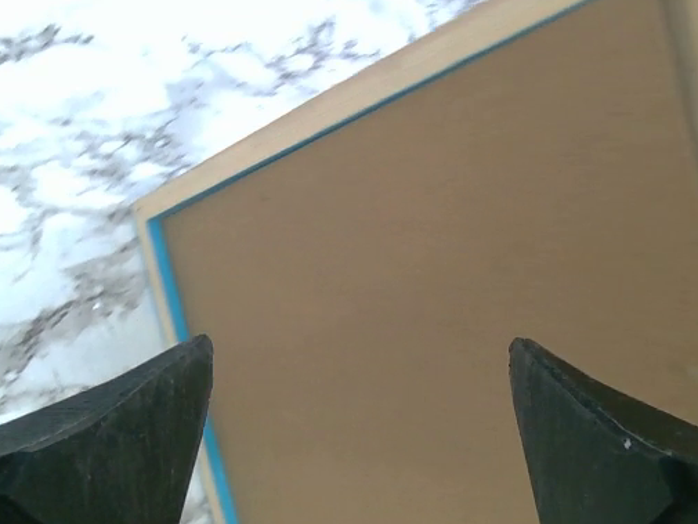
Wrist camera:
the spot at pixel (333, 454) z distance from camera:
11 inches.
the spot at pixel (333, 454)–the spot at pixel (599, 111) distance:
8 inches.
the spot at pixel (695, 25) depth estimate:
6 inches.
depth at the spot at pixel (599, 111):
7 inches.
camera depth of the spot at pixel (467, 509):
9 inches.
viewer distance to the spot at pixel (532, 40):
7 inches.
